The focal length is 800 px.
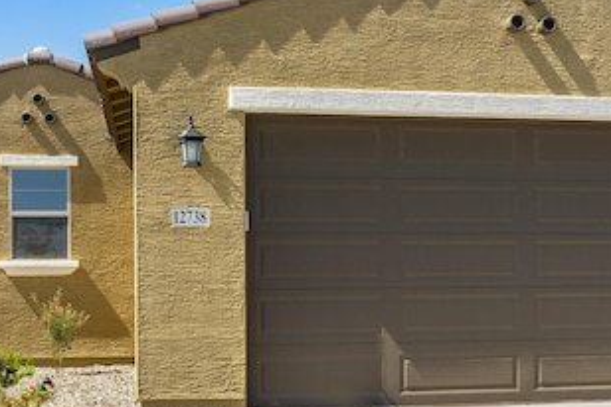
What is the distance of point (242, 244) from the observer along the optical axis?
748 centimetres

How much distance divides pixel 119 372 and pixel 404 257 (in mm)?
4900

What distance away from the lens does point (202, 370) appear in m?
7.32

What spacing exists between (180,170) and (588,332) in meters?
4.41

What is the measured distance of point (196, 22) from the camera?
7.64m

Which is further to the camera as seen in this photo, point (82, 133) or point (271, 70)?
point (82, 133)

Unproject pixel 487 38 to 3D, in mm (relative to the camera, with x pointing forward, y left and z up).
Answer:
(8071, -1784, 1604)

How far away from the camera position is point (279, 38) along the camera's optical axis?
25.5 feet

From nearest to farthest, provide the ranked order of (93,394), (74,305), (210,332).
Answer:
(210,332)
(93,394)
(74,305)

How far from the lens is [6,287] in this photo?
11457 millimetres

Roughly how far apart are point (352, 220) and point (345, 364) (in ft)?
4.65

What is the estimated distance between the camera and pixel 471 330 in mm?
7923

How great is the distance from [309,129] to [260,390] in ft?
8.45

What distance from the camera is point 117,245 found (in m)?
11.7

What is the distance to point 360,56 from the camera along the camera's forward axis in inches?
309

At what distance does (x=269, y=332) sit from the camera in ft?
25.0

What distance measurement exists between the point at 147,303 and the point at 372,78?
9.93 feet

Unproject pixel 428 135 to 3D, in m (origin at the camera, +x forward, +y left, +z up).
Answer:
(8.08, -1.22, 0.67)

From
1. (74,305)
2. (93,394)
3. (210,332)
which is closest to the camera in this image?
(210,332)

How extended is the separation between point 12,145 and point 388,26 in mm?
6384

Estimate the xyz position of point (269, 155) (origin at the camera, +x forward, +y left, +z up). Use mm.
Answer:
(7822, 343, 458)

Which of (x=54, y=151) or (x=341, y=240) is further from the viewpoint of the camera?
(x=54, y=151)

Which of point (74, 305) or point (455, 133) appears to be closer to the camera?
point (455, 133)
